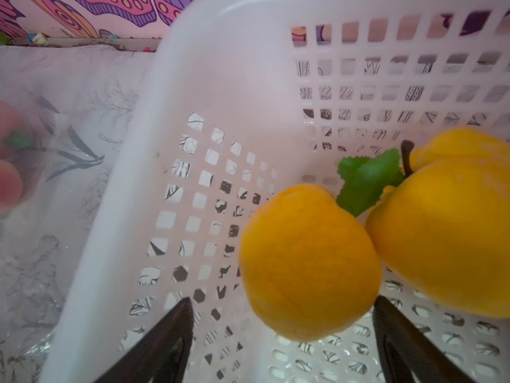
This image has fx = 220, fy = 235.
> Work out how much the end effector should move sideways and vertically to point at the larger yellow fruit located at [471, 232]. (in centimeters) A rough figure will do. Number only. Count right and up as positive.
[+7, +4]
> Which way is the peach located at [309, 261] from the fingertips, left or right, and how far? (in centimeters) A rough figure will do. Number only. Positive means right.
+1
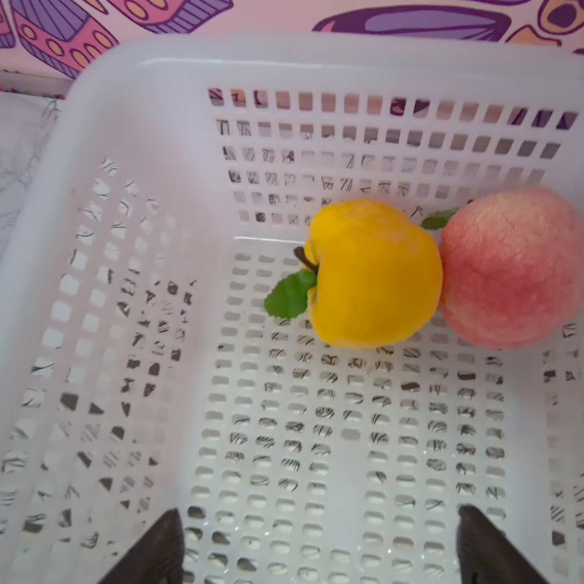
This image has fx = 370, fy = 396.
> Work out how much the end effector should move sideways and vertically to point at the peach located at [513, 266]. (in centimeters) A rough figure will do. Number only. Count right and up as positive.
[+8, +4]
